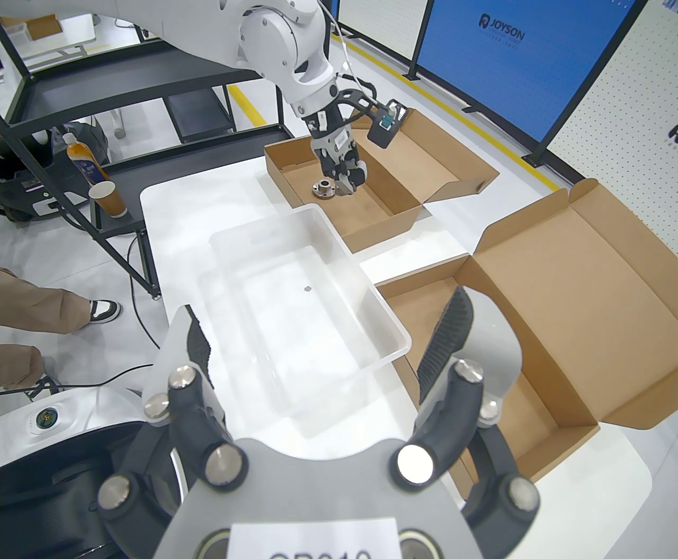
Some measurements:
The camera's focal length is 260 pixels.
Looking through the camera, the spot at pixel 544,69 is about 1421 millimetres away.
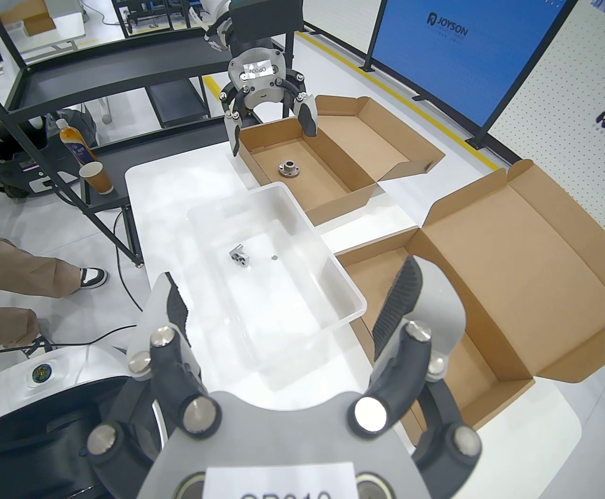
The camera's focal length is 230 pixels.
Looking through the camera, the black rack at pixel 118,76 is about 589 millimetres away.
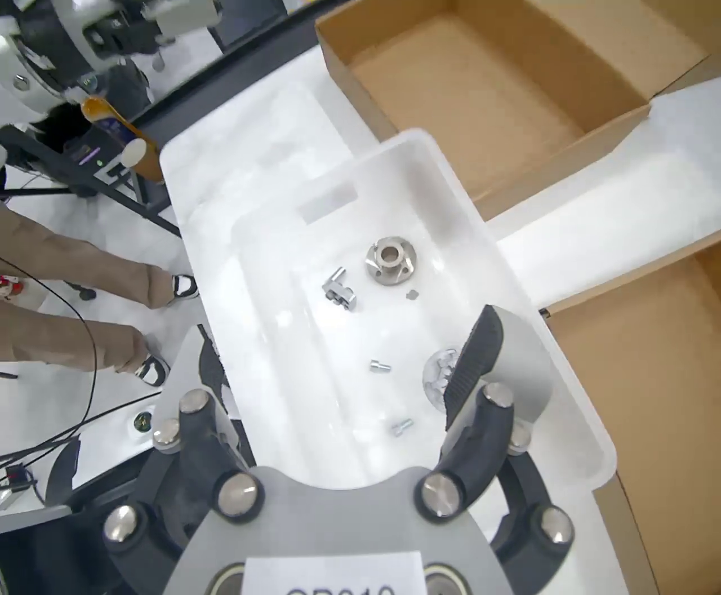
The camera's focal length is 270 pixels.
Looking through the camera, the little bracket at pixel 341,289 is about 311 millimetres away.
